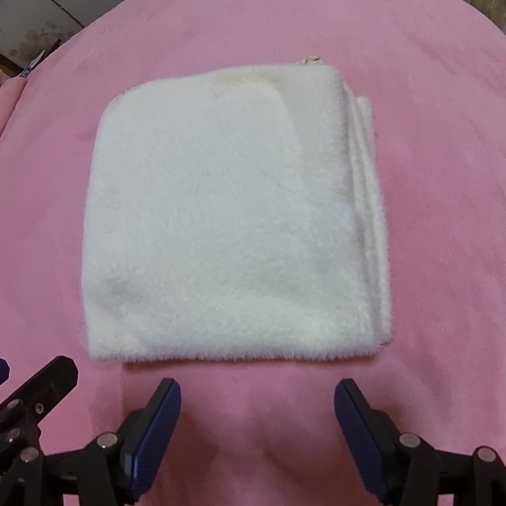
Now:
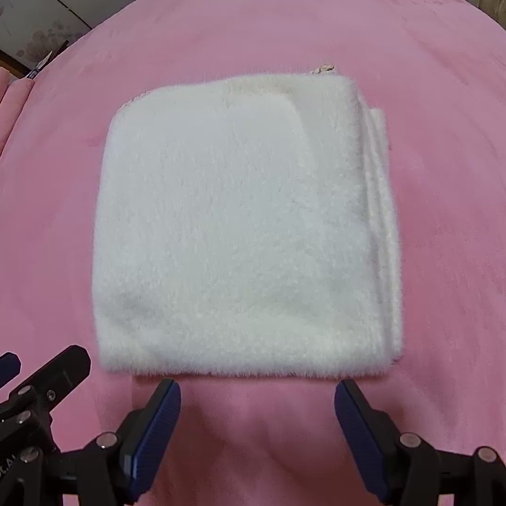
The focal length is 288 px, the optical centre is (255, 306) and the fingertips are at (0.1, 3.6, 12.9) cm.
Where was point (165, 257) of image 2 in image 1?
[153, 243]
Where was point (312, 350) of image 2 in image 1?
[299, 331]
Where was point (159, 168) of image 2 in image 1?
[147, 158]
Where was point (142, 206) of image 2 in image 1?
[130, 194]
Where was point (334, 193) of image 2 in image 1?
[319, 176]
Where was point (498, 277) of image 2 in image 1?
[488, 259]
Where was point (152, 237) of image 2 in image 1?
[140, 223]
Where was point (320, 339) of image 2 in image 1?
[308, 320]
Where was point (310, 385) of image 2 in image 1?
[298, 368]
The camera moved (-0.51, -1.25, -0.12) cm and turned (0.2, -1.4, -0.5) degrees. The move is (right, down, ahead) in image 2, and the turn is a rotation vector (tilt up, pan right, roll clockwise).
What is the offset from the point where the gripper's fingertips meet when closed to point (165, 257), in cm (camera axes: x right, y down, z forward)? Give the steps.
Same point in image 1: (153, 243)
Lens distortion: too large to triangulate
Depth by eye ≈ 23.0 cm
Right of the camera ≈ -7.5 cm
Down from the camera ≈ -4.1 cm
Offset = (right, down, depth) - fingertips = (-7.5, -4.1, 23.0) - (0.1, 3.6, 12.9) = (-7.6, -7.7, 10.1) cm
Between the fingers? no
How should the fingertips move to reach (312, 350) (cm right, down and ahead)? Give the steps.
Same point in image 1: (299, 331)
Lens distortion: too large to triangulate
Depth by eye ≈ 20.4 cm
Right of the camera = (x - centre x) · depth / focal length = (312 - 255) · 20.4 / 288 = 4.0 cm
Down from the camera = (y - centre y) · depth / focal length = (350 - 306) · 20.4 / 288 = 3.1 cm
Offset = (right, down, depth) - fingertips = (4.0, 3.1, 20.4) - (0.1, 3.6, 12.9) = (3.9, -0.5, 7.5) cm
Between the fingers? no
